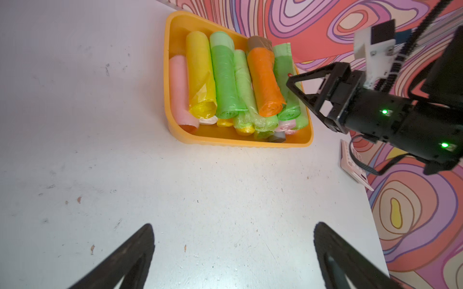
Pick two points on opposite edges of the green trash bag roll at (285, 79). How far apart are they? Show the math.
Real size ≈ 15.4 cm
Edges: (282, 44), (289, 120)
Size in the image = √((289 - 282)² + (120 - 44)²) = 76 px
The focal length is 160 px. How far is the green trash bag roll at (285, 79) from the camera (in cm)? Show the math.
Depth = focal length · real size / size in the image = 160 · 15.4 / 76 = 32.4 cm
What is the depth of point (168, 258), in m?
0.249
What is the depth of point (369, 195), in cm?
63.3
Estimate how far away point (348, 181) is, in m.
0.549
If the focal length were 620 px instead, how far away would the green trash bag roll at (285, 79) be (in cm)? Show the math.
Depth = focal length · real size / size in the image = 620 · 15.4 / 76 = 125.6 cm
